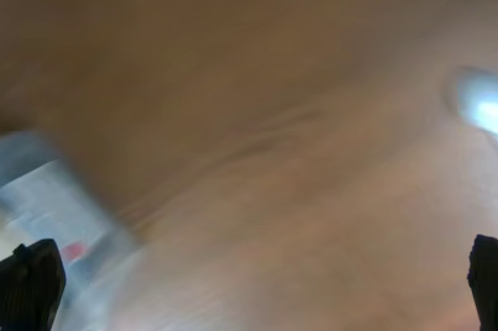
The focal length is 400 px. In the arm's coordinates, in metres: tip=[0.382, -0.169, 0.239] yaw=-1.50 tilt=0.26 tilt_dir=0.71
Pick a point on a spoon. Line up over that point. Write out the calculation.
Spoon: pixel (486, 96)
Spot straight below the gripper: (304, 92)
Gap right in the picture ≈ 0.140 m
Gap up in the picture ≈ 0.002 m
Picture right, in the arm's axes = (cos(yaw), sin(yaw)) = (cos(-1.50), sin(-1.50)) = (0.071, -0.997)
Picture up, in the arm's axes = (-sin(yaw), cos(yaw)) = (0.997, 0.071)
Move = gap right × picture right + gap up × picture up = 0.140 × (0.071, -0.997) + 0.002 × (0.997, 0.071) = (0.012, -0.139) m
Goal = tip + move = (0.382, -0.169) + (0.012, -0.139) = (0.394, -0.308) m
Length of the move = √(0.012² + (-0.139)²) = 0.140 m
Lined up before the move (within 0.02 m)? 0.140 ≥ 0.02, so no
